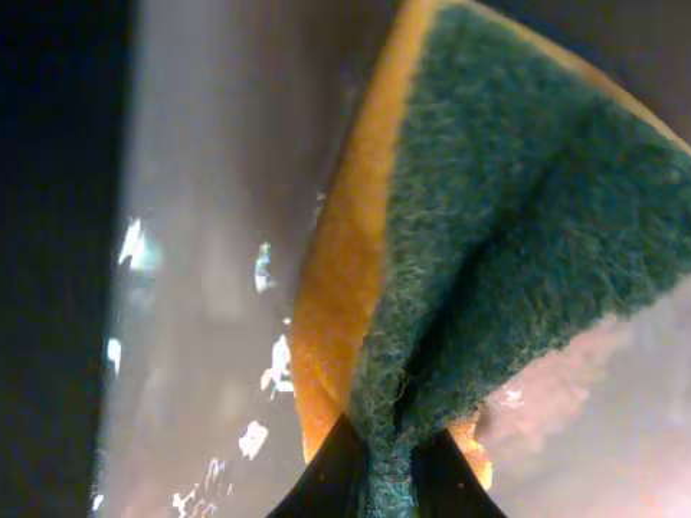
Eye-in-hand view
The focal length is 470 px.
In the pointing direction, the distance still to close between the jaws and the sponge at x=527, y=209 is 8 millimeters.
In image space, the end effector points at the sponge at x=527, y=209 after moving up.
With respect to the fingers, the sponge at x=527, y=209 is located on the right.
